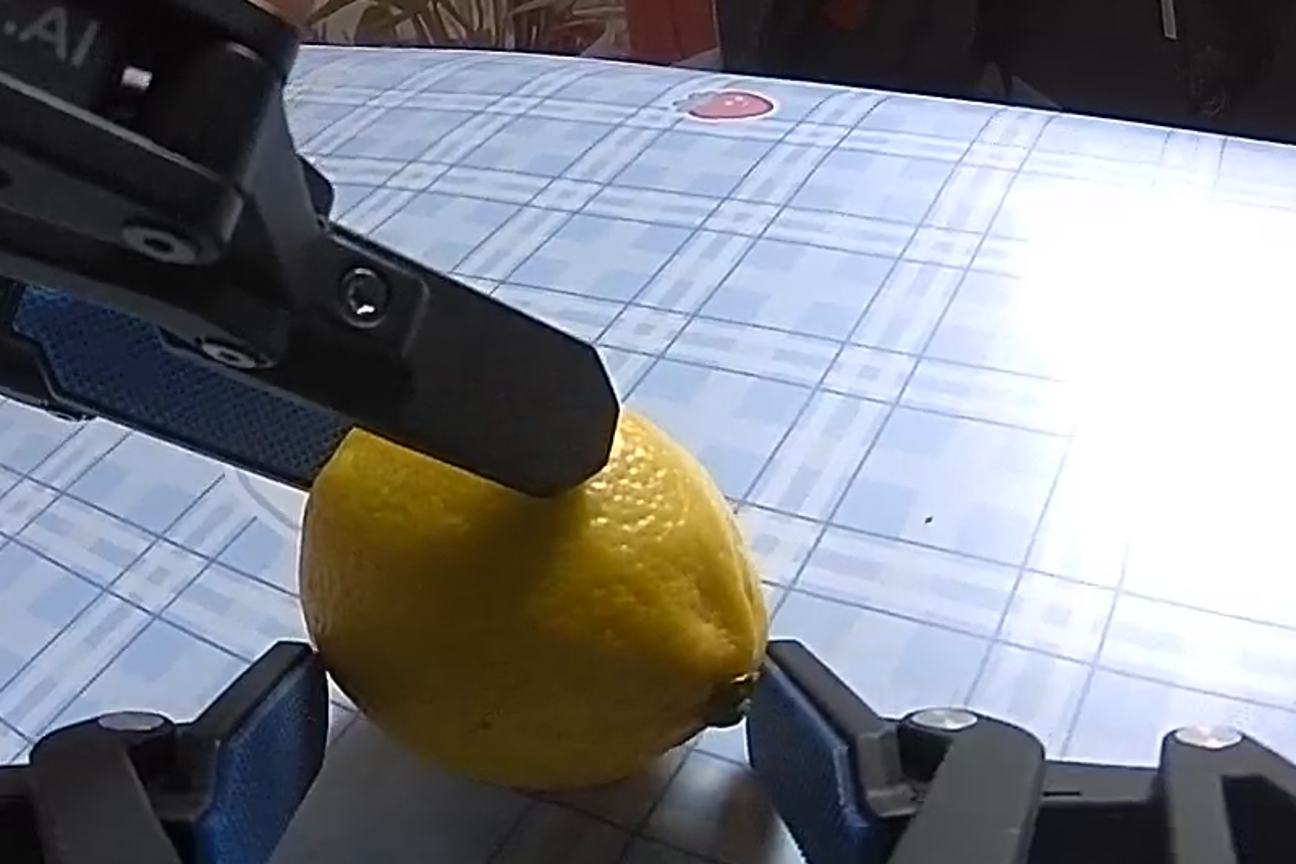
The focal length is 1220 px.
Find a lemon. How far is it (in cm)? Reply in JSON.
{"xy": [515, 639], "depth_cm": 12.2}
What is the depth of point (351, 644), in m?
0.129
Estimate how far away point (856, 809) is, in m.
0.089
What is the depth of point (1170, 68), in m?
0.776
